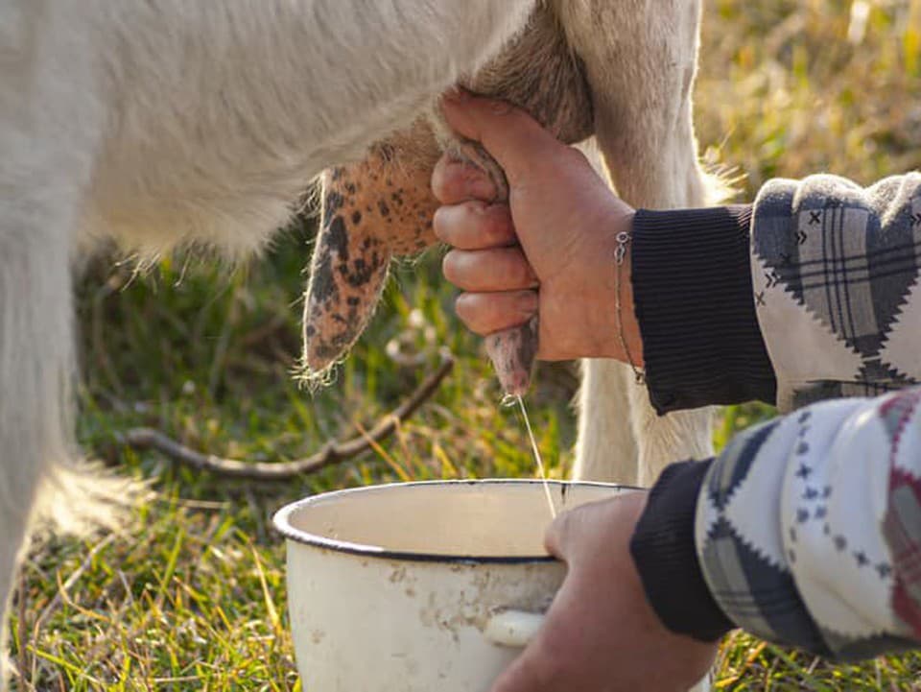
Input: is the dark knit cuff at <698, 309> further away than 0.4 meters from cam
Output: yes
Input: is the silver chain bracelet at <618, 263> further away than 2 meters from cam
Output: no
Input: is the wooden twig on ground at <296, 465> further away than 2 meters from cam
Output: no
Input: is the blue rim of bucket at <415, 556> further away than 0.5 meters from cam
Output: yes
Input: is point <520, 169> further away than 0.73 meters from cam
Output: yes
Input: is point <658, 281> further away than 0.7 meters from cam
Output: yes
